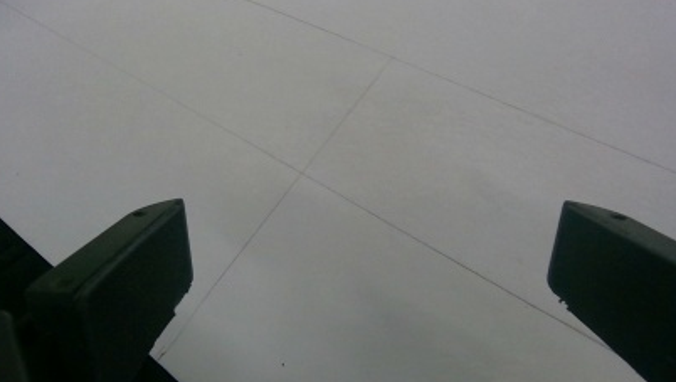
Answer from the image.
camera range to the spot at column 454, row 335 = 15 centimeters
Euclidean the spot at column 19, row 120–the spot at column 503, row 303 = 30 centimeters
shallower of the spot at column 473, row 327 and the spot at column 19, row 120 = The spot at column 473, row 327
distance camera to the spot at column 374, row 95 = 21 centimeters
